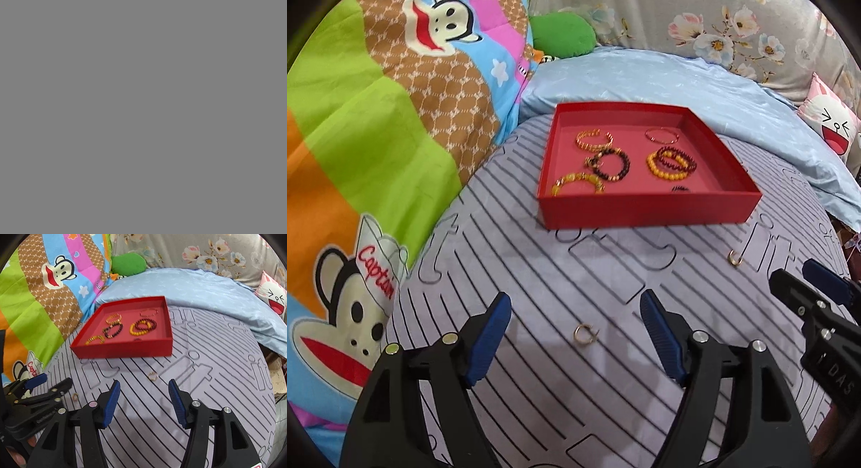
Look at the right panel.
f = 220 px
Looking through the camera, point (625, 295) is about 0.18 m away.
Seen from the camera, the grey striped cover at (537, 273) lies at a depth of 0.20 m.
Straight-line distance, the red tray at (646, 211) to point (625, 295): 0.08 m.
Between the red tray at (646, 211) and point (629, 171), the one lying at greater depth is point (629, 171).
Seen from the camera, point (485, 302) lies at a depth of 0.18 m.
